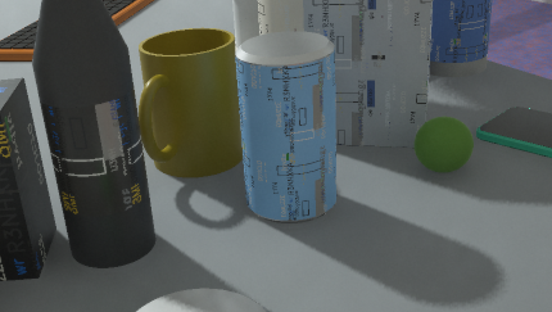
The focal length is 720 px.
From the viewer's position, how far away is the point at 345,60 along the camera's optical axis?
59.1 centimetres

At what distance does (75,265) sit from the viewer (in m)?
0.47

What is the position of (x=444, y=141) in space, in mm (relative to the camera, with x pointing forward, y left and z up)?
(544, -122, 10)

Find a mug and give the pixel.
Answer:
(190, 102)

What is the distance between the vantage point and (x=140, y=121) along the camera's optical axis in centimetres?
52.9

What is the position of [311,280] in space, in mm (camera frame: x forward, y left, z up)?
(446, -21, -77)

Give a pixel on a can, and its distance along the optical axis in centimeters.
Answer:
[288,125], 47.3 centimeters

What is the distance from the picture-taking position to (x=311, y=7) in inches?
22.75

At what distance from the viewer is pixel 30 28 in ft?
3.28

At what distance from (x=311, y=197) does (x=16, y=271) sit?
0.20 metres

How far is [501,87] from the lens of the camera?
725mm

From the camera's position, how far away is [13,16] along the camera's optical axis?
1.16 m

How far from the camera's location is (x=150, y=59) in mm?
548
